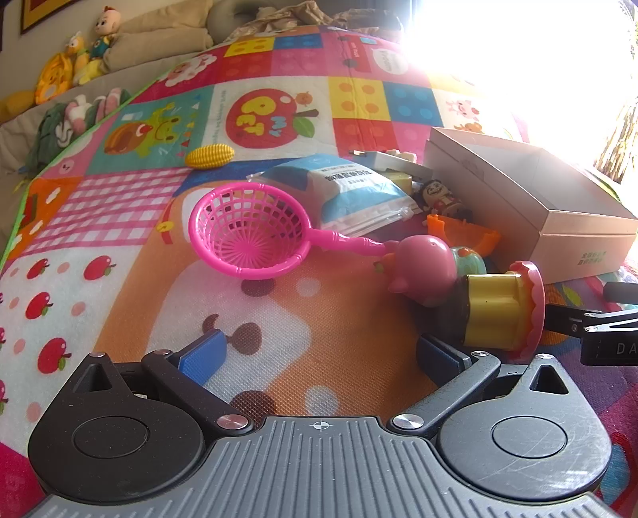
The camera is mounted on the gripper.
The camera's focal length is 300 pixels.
The pink strainer @ (249, 230): less than 50cm from camera? Write 1 for yes and 0 for no.
Answer: 1
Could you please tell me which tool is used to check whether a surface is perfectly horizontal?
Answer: A spirit level
Depth of the yellow corn toy @ (209, 157) from the viewer? I need it in cm. Roughly is fine.
Answer: 35cm
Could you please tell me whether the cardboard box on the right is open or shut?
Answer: The cardboard box is open at the top.
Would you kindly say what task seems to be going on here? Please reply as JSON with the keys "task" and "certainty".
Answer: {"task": "picking up or sorting toys and other small items on a colourful mat", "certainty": "low"}
Checking: how far is the blue-white packet @ (350, 191) from my camera right now? I need it in cm. Roughly is fine.
Answer: 22cm
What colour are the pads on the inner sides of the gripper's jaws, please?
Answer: Blue
Please verify whether the lens is less than 30cm from the orange toy @ (462, 235). Write 1 for yes and 0 for no.
Answer: 1
